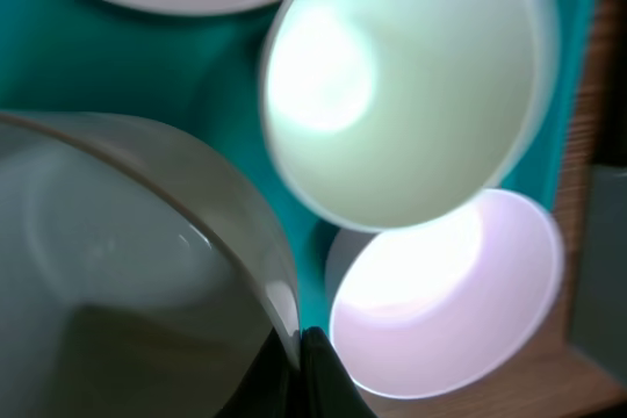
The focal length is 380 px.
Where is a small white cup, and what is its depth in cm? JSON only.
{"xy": [442, 286], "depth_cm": 23.1}
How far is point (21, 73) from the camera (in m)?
0.147
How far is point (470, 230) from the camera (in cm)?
21.6
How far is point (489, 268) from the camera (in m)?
0.217
